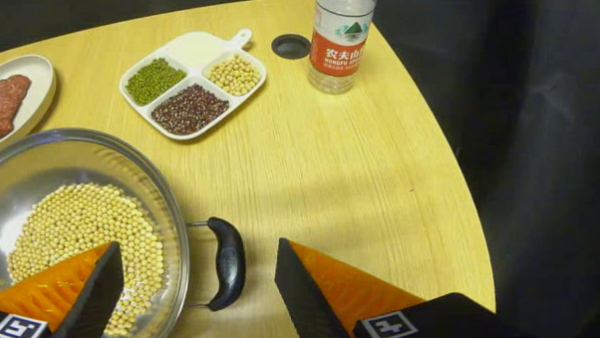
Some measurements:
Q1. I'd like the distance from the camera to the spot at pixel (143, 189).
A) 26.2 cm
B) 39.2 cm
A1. A) 26.2 cm

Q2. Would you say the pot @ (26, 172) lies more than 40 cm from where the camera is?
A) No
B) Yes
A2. A) No

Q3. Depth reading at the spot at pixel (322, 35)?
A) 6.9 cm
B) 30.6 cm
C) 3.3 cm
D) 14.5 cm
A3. B) 30.6 cm

